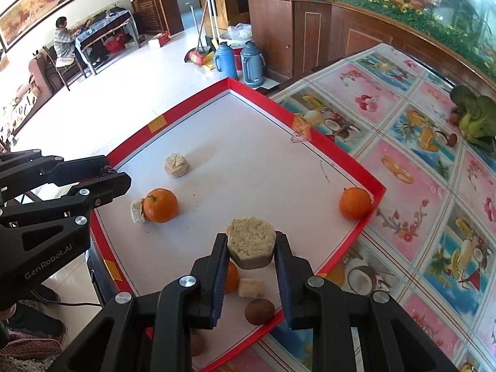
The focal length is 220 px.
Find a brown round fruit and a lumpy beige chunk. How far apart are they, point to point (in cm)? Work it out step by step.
Brown round fruit: pixel (260, 310), depth ~ 15.3 cm
Lumpy beige chunk: pixel (176, 165), depth ~ 23.0 cm
Gap across the image ~ 15.1 cm
Depth gap = 23.0 - 15.3 = 7.7 cm
Straight-line distance = sqrt(gap across the image**2 + depth gap**2) = sqrt(15.1**2 + 7.7**2) = 16.9 cm
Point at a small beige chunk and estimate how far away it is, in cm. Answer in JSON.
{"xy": [136, 211], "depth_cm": 19.8}
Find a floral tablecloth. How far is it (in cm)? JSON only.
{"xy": [430, 227], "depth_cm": 19.4}
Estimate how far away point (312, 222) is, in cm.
20.9
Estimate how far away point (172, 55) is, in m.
2.176
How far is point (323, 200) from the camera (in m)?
0.221
